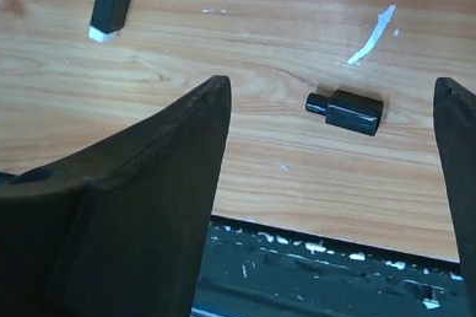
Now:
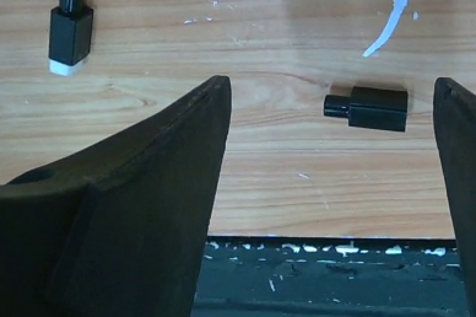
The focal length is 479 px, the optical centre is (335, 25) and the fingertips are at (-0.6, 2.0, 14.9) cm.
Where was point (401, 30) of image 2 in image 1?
[383, 43]
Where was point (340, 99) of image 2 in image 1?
[322, 99]
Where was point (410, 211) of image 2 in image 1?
[375, 219]
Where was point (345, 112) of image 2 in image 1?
[324, 110]
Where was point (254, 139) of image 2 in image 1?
[246, 125]
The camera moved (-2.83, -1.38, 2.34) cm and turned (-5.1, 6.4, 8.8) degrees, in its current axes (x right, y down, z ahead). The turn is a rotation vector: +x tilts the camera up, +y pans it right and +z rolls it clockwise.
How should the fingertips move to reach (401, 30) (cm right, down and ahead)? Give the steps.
Match in image 1: (383, 43)
Lens distortion: small
Without the rotation = (383, 43) rotated by (5.1, -6.4, -8.8) degrees = (328, -3)
Parallax in x = 328 - 401 = -73 px
Pixels from centre = 328 - 335 = -7 px
Depth = (focal length * move right - pixels from centre * move ahead) / parallax = (479 * (-2.83) - (-7) * 2.34) / (-73) = (-1355.57 - (-16.38)) / (-73) = -1339.19 / (-73) = 18.3 cm
Right of the camera = (x - centre x) * depth / focal length = (401 - 335) * 18.3 / 479 = 2.5 cm
Down from the camera = (y - centre y) * depth / focal length = (30 - 25) * 18.3 / 479 = 0.2 cm
Offset = (right, down, depth) - fingertips = (2.5, 0.2, 18.3) - (-0.6, 2.0, 14.9) = (3.1, -1.8, 3.4) cm
Between the fingers? no
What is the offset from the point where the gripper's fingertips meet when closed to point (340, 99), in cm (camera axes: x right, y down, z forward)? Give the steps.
Match in image 1: (322, 99)
Lens distortion: small
Without the rotation = (322, 99) rotated by (5.1, -6.4, -8.8) degrees = (277, 62)
Parallax in x = 277 - 340 = -63 px
Pixels from centre = 277 - 335 = -58 px
Depth = (focal length * move right - pixels from centre * move ahead) / parallax = (479 * (-2.83) - (-58) * 2.34) / (-63) = (-1355.57 - (-135.72)) / (-63) = -1219.85 / (-63) = 19.4 cm
Right of the camera = (x - centre x) * depth / focal length = (340 - 335) * 19.4 / 479 = 0.2 cm
Down from the camera = (y - centre y) * depth / focal length = (99 - 25) * 19.4 / 479 = 3.0 cm
Offset = (right, down, depth) - fingertips = (0.2, 3.0, 19.4) - (-0.6, 2.0, 14.9) = (0.8, 1.0, 4.5) cm
Between the fingers? no
